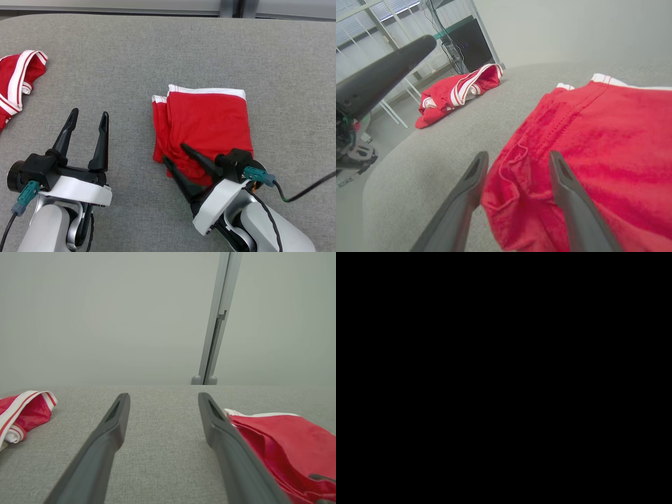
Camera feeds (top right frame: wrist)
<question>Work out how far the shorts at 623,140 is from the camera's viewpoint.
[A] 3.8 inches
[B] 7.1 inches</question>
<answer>A</answer>
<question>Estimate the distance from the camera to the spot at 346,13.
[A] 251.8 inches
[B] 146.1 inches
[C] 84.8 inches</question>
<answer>C</answer>
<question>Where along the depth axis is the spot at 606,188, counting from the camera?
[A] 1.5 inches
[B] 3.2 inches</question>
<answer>B</answer>
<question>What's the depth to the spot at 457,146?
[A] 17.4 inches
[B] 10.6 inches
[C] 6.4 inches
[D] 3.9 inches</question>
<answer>B</answer>
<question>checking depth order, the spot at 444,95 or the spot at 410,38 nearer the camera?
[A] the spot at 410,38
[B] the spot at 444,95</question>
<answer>B</answer>
